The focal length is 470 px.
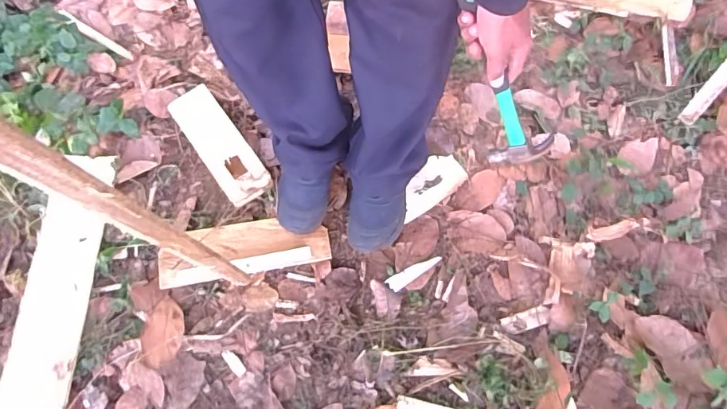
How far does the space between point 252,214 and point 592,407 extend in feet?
2.330

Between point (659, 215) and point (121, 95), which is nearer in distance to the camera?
point (659, 215)

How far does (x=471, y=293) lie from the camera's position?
855mm

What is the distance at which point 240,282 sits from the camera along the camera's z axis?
0.709m

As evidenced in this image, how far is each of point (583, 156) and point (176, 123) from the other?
85.3cm

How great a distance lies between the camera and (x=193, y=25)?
1161 mm

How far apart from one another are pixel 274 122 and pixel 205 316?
376mm

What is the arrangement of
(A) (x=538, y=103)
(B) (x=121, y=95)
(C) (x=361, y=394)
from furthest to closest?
(B) (x=121, y=95) > (A) (x=538, y=103) > (C) (x=361, y=394)

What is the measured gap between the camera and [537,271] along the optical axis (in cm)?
84.4

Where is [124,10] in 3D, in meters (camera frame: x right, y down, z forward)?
(-0.582, -0.473, 1.193)

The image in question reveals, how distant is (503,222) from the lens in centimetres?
90.7

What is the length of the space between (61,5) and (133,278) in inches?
29.79

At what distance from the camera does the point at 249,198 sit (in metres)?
0.948

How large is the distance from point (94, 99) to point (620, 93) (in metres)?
1.145

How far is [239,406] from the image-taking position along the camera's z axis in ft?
2.661

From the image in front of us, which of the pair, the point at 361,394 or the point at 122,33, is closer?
the point at 361,394

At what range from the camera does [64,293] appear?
889mm

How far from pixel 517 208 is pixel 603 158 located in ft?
0.689

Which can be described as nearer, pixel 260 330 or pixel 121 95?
pixel 260 330

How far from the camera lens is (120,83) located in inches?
44.01

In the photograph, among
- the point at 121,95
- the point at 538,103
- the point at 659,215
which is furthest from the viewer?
the point at 121,95

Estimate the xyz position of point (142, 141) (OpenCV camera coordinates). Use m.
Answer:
(-0.472, -0.135, 1.038)

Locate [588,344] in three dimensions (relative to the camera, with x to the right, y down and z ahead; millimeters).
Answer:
(404, 251, 809)
